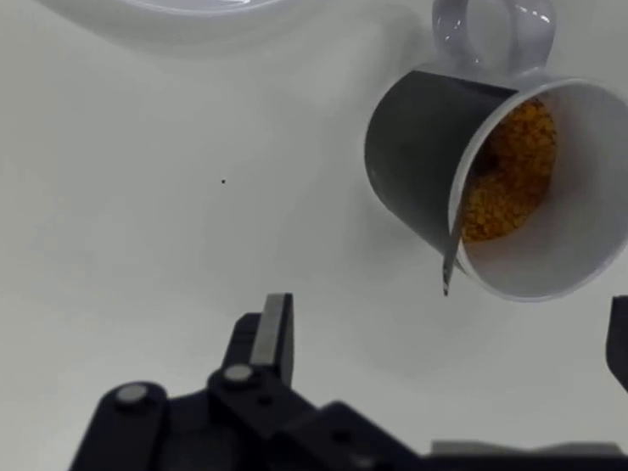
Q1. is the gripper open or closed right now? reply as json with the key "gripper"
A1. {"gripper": "open"}

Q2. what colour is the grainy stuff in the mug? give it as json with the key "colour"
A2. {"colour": "orange"}

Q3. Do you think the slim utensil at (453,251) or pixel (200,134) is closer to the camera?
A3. The slim utensil at (453,251).

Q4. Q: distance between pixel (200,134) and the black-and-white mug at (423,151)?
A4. Roughly 109 millimetres.

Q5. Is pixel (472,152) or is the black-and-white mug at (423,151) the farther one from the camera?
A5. The black-and-white mug at (423,151).

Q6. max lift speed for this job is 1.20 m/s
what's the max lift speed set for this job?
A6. the max lift speed is 1.20 m/s.

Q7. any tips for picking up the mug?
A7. grip it gently and keep the opening from tipping down so the contents don't spill out.

